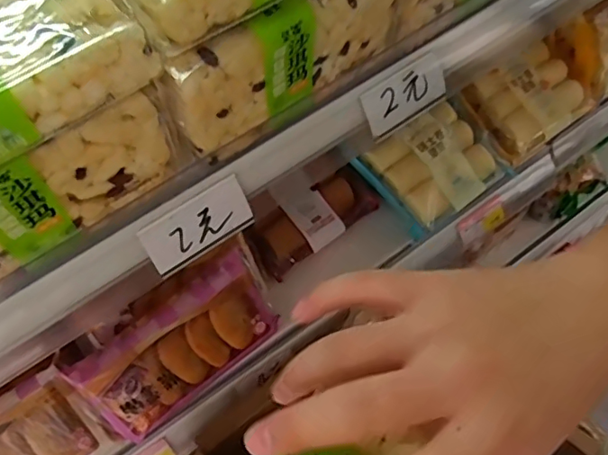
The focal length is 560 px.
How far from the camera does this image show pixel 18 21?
0.248 m

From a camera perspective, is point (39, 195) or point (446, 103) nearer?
point (39, 195)

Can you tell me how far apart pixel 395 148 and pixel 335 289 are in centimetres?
39.4

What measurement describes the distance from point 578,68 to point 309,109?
19.85 inches

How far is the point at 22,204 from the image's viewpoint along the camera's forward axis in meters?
0.263

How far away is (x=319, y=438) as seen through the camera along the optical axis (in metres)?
0.223

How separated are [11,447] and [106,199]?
0.306 meters

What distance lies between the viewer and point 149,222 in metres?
0.325

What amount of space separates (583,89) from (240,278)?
49.6cm

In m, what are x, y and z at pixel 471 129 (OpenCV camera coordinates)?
(0.197, -0.116, 0.669)

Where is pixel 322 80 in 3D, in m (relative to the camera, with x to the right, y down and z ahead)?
(0.012, -0.091, 0.344)

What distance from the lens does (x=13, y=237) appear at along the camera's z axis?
271 millimetres

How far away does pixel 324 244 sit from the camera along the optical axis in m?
0.629

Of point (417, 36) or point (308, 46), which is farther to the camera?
point (417, 36)

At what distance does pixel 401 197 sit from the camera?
2.094ft

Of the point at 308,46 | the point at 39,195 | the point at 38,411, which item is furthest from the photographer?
the point at 38,411

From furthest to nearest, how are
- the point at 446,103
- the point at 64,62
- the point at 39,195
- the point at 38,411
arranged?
the point at 446,103, the point at 38,411, the point at 39,195, the point at 64,62

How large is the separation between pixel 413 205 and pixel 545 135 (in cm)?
20.2

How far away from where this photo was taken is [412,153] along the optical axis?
637 millimetres

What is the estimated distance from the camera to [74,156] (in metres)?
0.264

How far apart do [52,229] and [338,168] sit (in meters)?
0.395

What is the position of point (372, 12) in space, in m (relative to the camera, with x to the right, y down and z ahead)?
(0.040, -0.128, 0.333)

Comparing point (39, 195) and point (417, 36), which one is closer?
point (39, 195)
